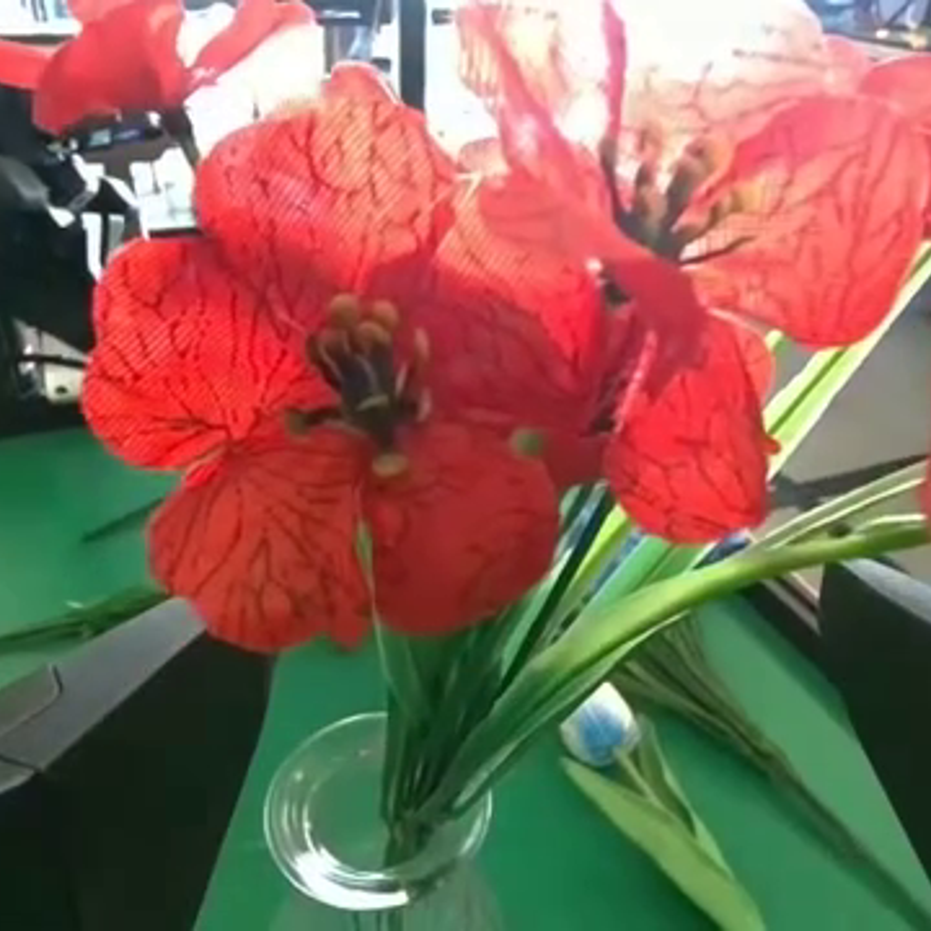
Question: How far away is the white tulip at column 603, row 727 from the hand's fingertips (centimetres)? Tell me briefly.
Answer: Around 25.3 cm, I'd say.

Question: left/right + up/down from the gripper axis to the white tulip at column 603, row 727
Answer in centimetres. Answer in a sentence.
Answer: Shift 3.5 cm to the right and 16.8 cm down.

